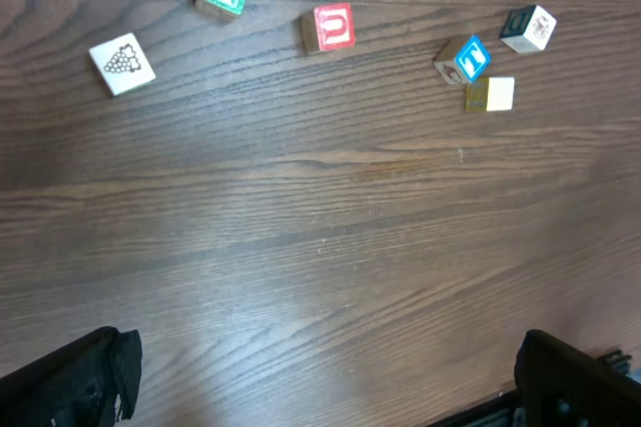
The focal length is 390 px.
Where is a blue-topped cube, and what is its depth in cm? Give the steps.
Location: (462, 59)
Edge pixels: (446, 43), (479, 76)
Apparent span = √((479 - 446)² + (76 - 43)²) = 47 px
Physical span ≈ 4.3 cm
Distance = focal length × physical span / apparent span = 390 × 4.3 / 47 = 35.7 cm
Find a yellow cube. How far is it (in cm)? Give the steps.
Location: (492, 89)
Edge pixels: (467, 94), (513, 94)
Apparent span = 513 - 467 = 46 px
Physical span ≈ 4.3 cm
Distance = focal length × physical span / apparent span = 390 × 4.3 / 46 = 36.5 cm
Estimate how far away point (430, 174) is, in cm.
39.5
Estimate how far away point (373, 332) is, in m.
0.42
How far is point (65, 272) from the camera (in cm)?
29.7
